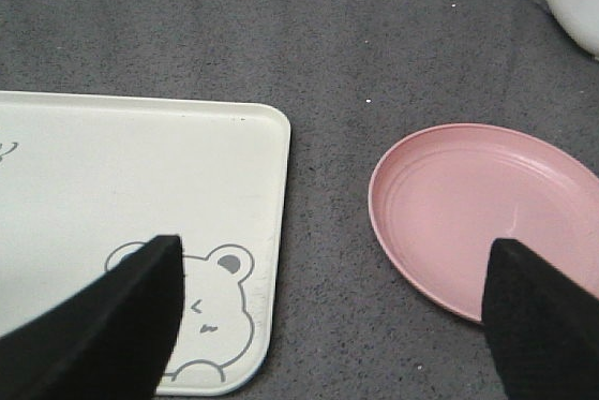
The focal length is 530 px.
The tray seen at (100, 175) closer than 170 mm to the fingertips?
No
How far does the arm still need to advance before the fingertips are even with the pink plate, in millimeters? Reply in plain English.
The along-axis distance from the fingertips to the pink plate works out to 302 mm.
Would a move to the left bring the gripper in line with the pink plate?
No
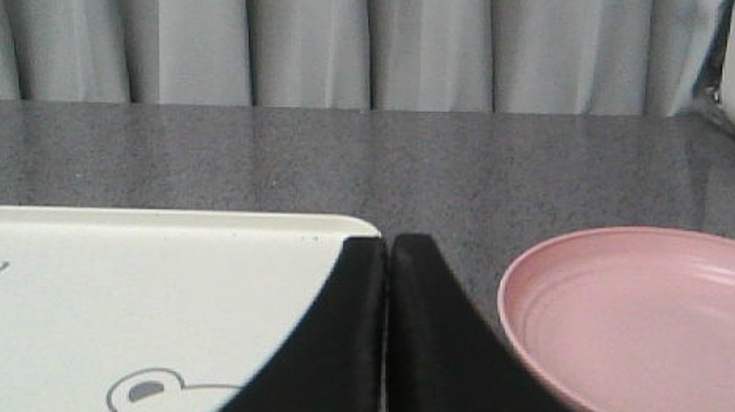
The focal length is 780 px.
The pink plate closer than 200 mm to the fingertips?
No
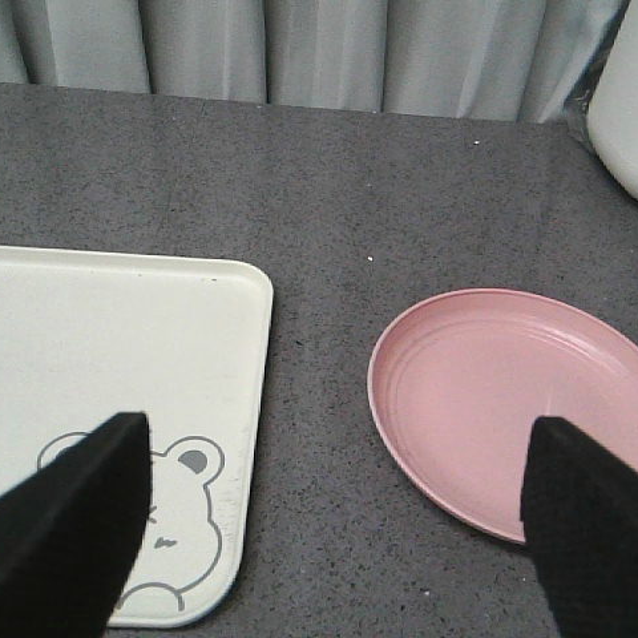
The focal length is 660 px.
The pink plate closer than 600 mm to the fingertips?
Yes
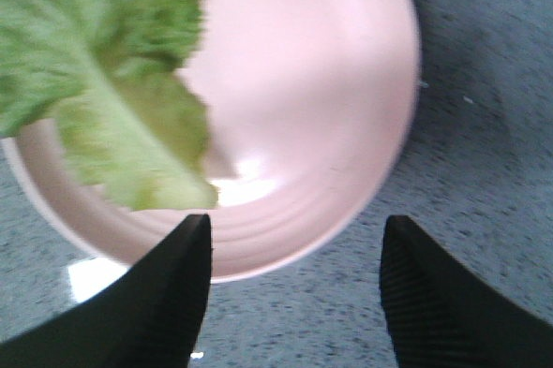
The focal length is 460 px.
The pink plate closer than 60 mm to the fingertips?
No
